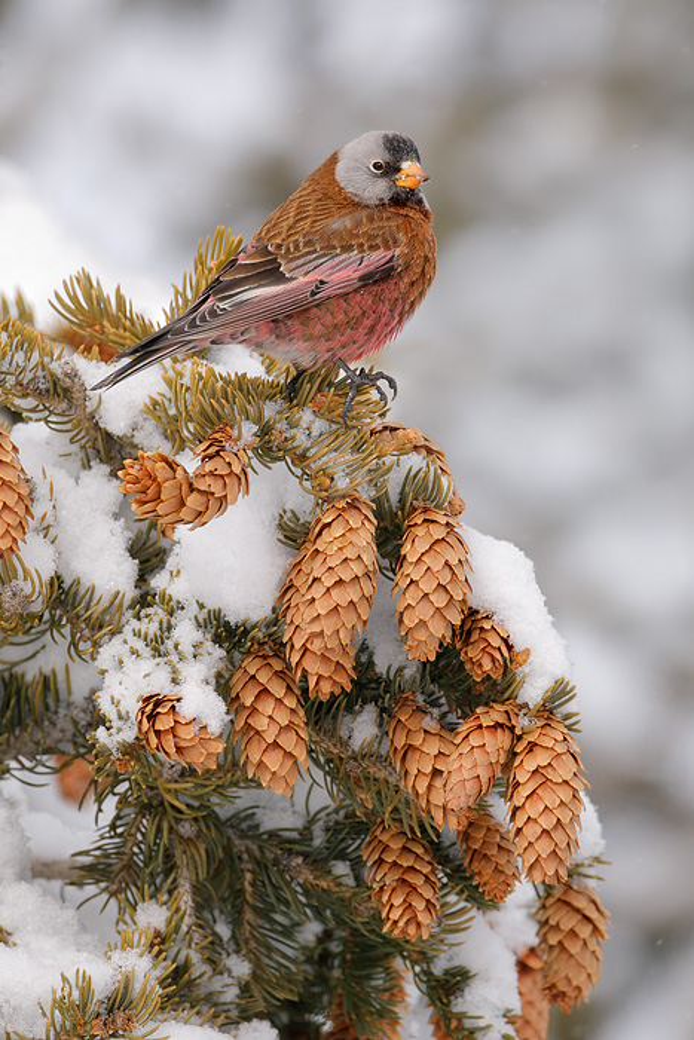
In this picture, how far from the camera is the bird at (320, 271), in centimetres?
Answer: 55.5 centimetres
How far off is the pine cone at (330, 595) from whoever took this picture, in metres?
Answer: 0.425 metres
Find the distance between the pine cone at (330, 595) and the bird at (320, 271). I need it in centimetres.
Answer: 17.4 centimetres
